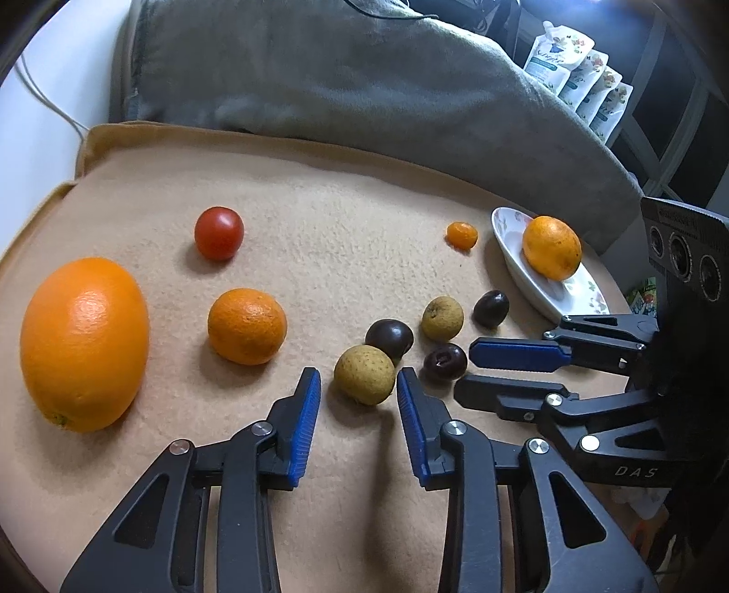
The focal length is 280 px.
Camera distance of the small kumquat at <461, 235>? I need it in centimetres.
Roughly 22.5 cm
what depth is the red tomato at <219, 233> at
I need it in centimetres.
Roughly 13.8 cm
Give the depth of the grey blanket at <365, 91> relative to the camera. I need it in centimetres.
Roughly 20.4 cm
Is the tan cloth at <319, 219> in front of the mandarin at <247, 326>, as seen from the camera? (Y/N)
N
Let me check the distance from the grey blanket at <365, 91> to the yellow-brown fruit at <365, 374>. I need it in centimetres.
Roughly 24.0 cm
Let me know whether the yellow-brown fruit at <365, 374> is farther from the camera than 5 cm. (Y/N)
Y
